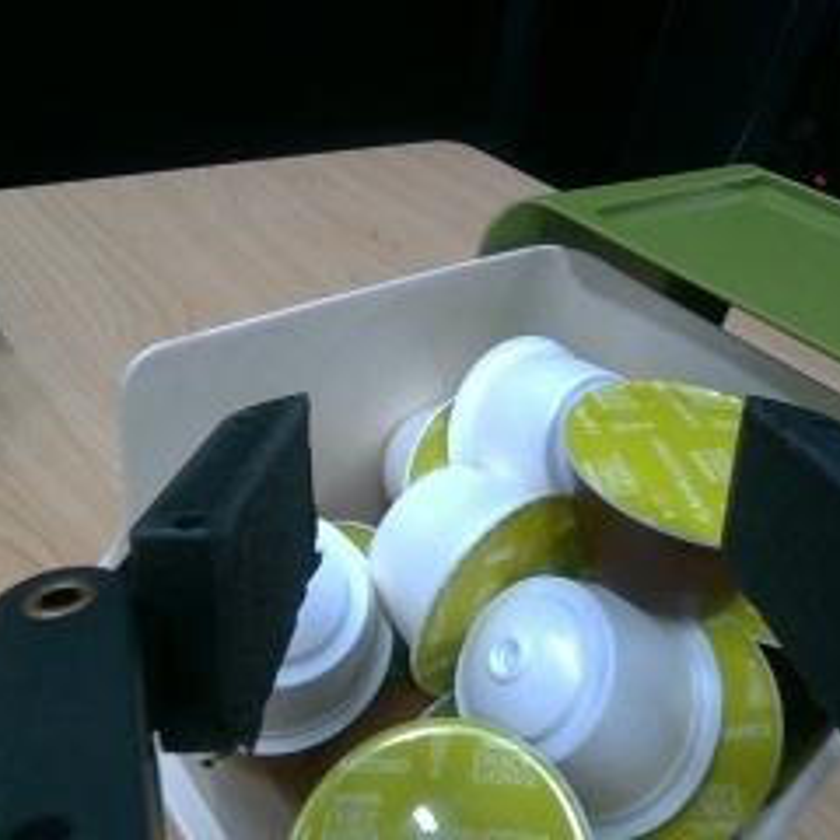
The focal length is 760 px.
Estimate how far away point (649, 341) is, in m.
0.21
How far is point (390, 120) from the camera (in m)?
1.26
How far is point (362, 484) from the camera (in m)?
0.21
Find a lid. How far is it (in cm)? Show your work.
Location: (446, 778)
Endpoints: (323, 778), (561, 778)
Size in pixels = 561 - 323 = 238 px
Actual size ~ 4.2 cm
Distance = focal length * actual size / size in pixels = 760 * 4.2 / 238 = 13.4 cm
